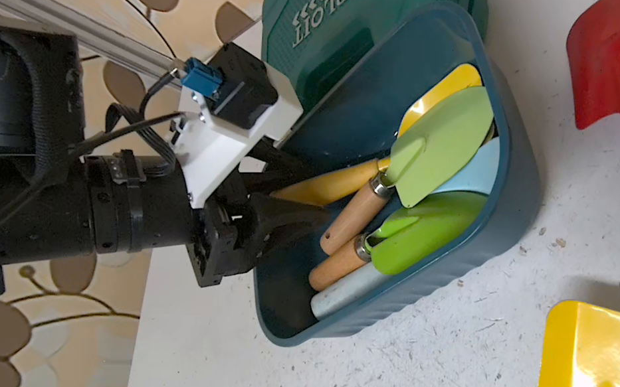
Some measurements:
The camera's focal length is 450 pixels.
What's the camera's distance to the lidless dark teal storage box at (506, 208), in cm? ~22.9 centimetres
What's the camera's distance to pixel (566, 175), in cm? ~24.8 centimetres
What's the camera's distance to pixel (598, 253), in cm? ~21.9 centimetres
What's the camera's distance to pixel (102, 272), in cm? ~82.4 centimetres
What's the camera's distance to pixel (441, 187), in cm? ~29.4 centimetres
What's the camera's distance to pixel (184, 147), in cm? ~31.6 centimetres
